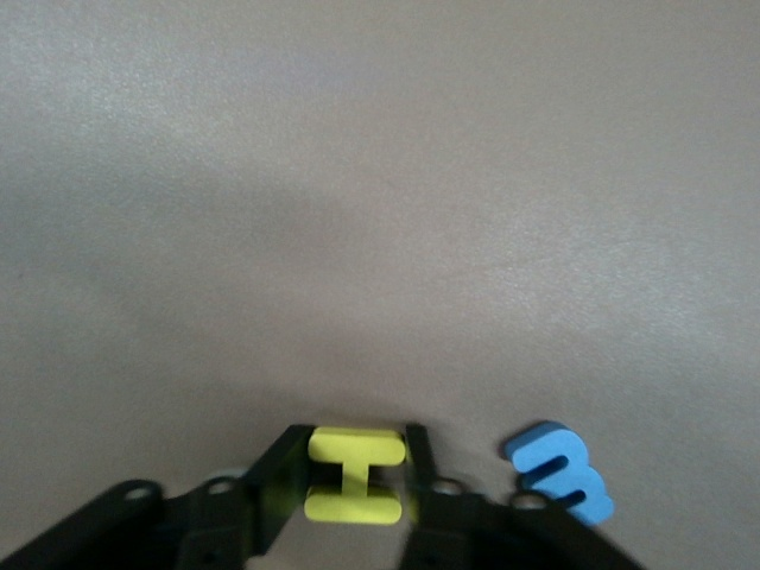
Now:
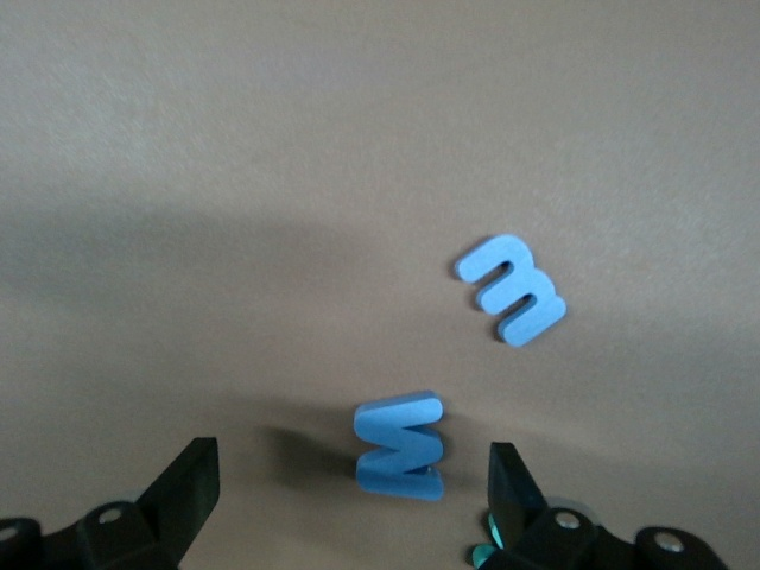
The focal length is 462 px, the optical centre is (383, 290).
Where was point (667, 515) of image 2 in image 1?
out of view
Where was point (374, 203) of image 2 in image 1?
[434, 373]
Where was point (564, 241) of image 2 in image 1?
[619, 435]
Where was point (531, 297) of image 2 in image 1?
[581, 493]
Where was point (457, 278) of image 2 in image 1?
[507, 459]
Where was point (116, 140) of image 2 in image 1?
[172, 271]
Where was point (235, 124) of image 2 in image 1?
[302, 273]
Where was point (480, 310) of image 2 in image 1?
hidden
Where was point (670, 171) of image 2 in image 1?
[733, 380]
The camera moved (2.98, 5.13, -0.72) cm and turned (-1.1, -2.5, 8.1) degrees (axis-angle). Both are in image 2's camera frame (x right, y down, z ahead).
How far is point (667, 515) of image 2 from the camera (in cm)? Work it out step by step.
In image 1: out of view, so can't triangulate
Depth ≈ 17.3 cm
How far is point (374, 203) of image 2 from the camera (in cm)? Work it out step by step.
In image 1: (434, 373)
Lens distortion: small
Corrected for the turn = (434, 373) rotated by (1.1, 2.5, -8.1) degrees = (465, 355)
Disparity in y = 355 − 203 = 152 px
Pixels from centre = 355 − 290 = 65 px
Depth = (focal length × move down − pixels from centre × move ahead) / disparity = (462 × 5.13 − 65 × (-0.72)) / 152 = (2370.06 − (-46.8)) / 152 = 2416.86 / 152 = 15.9 cm
